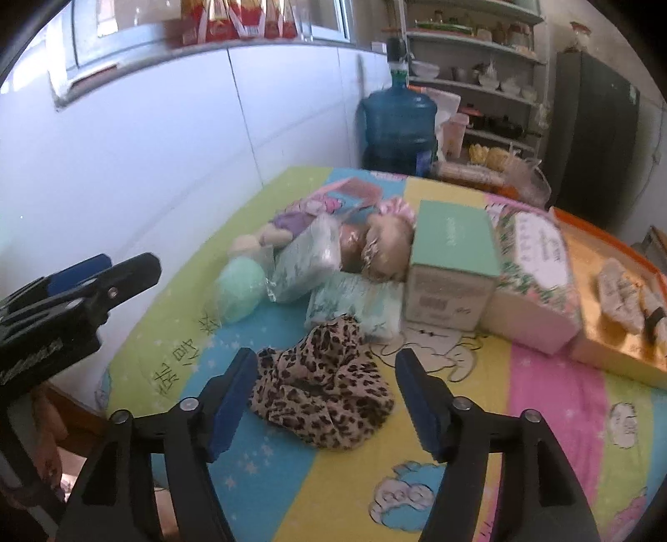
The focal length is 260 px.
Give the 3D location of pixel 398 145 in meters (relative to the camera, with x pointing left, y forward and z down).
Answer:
(-0.241, 0.767, -0.480)

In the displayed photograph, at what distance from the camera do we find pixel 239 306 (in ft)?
0.700

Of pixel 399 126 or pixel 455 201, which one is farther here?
pixel 399 126

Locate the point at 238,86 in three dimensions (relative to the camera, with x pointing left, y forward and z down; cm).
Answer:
(13.9, 29.1, -30.6)

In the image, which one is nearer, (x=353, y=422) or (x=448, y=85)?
(x=353, y=422)

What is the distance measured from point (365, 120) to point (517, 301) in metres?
0.879

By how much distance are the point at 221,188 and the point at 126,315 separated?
0.222 metres

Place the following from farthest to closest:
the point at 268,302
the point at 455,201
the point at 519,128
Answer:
the point at 519,128, the point at 455,201, the point at 268,302

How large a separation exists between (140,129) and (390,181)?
35.9cm

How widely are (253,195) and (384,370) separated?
1.175 ft

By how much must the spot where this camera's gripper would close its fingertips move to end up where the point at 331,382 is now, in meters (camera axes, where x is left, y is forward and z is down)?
(-0.001, 0.037, 0.030)

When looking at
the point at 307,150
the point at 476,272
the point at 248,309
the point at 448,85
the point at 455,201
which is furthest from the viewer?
the point at 448,85

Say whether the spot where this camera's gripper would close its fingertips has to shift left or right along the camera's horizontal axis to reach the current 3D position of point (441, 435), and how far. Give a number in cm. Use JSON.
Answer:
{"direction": "right", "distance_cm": 3.3}

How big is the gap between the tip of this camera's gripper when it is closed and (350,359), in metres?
0.048

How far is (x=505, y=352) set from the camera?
172 mm

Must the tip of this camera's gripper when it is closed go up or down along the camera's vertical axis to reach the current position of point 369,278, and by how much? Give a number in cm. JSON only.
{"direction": "up", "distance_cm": 4.2}

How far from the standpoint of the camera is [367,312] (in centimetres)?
19.1

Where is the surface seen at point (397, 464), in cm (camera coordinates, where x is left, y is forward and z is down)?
(-4.6, 13.5, 11.8)

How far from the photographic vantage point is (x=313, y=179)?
408 mm

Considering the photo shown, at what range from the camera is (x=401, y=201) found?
243 mm

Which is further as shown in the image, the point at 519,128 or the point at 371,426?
the point at 519,128

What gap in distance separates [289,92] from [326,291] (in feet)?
1.455

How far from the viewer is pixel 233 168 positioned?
350 mm

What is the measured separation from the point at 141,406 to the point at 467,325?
301 mm

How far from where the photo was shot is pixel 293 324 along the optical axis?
0.222m

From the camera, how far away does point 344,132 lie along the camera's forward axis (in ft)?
2.264

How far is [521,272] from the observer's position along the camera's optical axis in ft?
0.505
